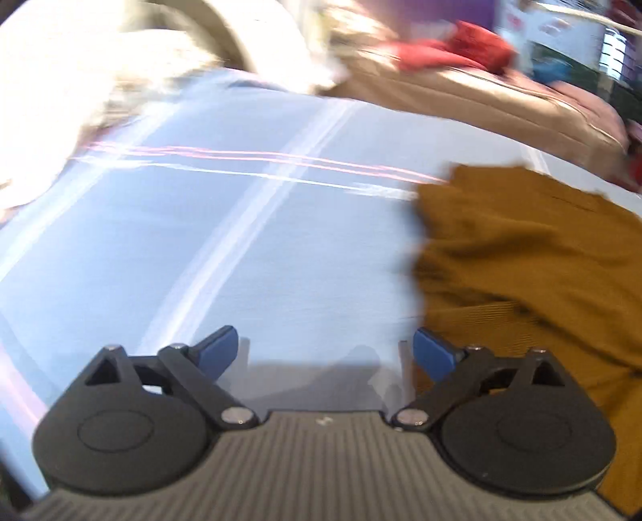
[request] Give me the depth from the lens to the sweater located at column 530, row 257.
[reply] The sweater located at column 530, row 257 sits 0.228 metres from the camera.
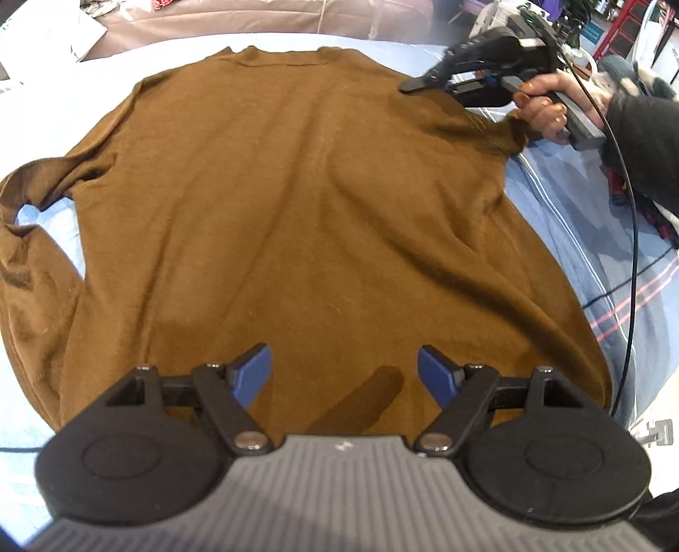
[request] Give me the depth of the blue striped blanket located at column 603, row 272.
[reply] The blue striped blanket located at column 603, row 272 sits 0.260 metres from the camera.
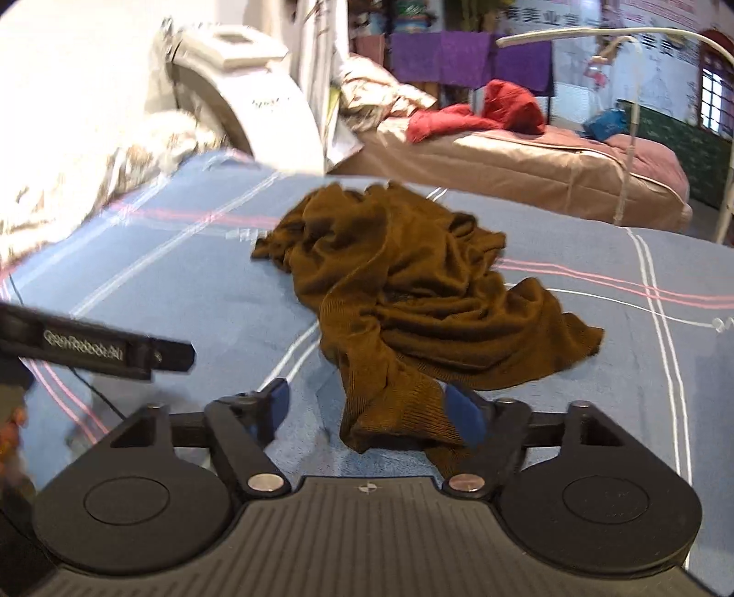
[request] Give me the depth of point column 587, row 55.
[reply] Point column 587, row 55 sits 2.213 metres from the camera.
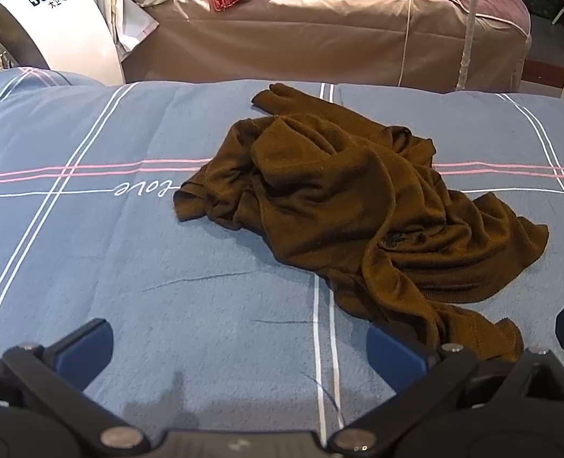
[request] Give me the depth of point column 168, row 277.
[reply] Point column 168, row 277 sits 0.332 metres from the camera.
